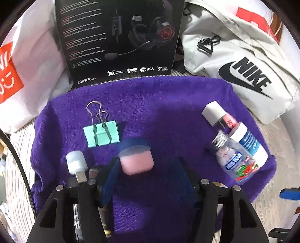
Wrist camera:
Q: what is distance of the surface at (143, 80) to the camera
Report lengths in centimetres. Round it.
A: 16
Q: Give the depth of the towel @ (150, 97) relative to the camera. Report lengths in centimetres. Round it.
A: 17
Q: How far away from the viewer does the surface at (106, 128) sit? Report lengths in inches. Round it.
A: 5
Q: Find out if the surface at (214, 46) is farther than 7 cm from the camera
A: yes
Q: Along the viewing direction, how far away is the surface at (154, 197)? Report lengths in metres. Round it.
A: 0.11
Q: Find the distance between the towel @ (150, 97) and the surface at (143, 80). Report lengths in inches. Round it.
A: 1
